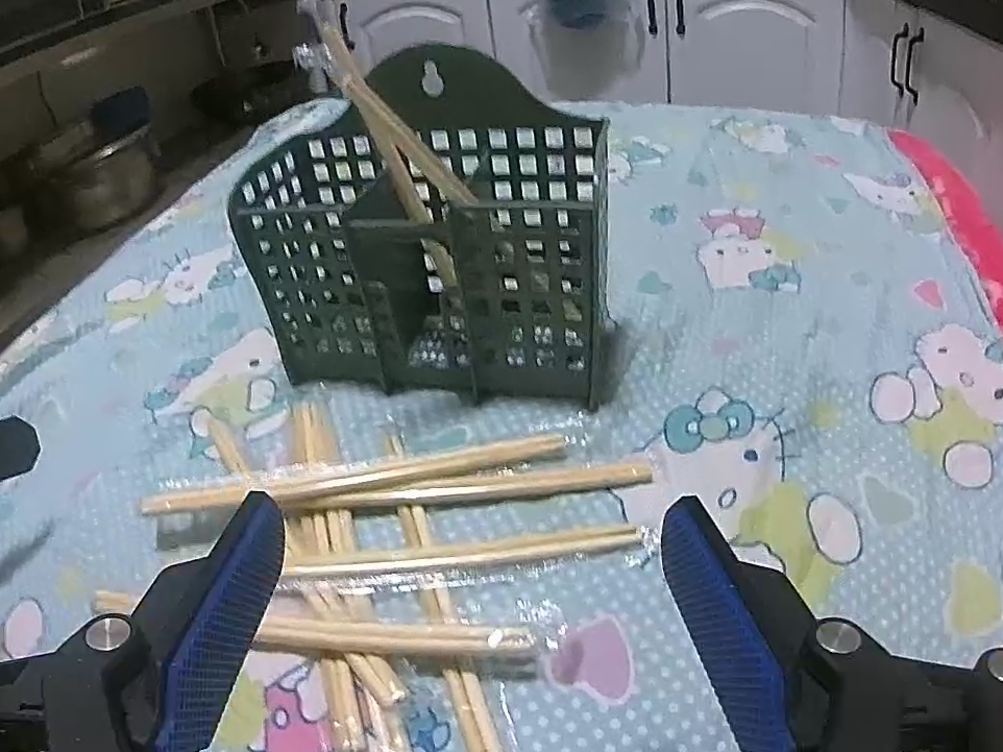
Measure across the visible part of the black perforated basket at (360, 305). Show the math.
True size ≈ 17.7 cm
Edge pixels: (409, 387), (437, 45)
Size in the image = √((437 - 409)² + (387 - 45)²) = 343 px
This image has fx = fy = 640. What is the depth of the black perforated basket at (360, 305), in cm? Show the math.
Depth = focal length · true size / size in the image = 640 · 17.7 / 343 = 33.0 cm
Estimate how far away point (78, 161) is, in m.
0.92
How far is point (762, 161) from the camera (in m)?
0.52
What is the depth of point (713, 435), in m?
0.28
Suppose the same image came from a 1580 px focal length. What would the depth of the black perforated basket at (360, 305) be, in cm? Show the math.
Depth = focal length · true size / size in the image = 1580 · 17.7 / 343 = 81.5 cm
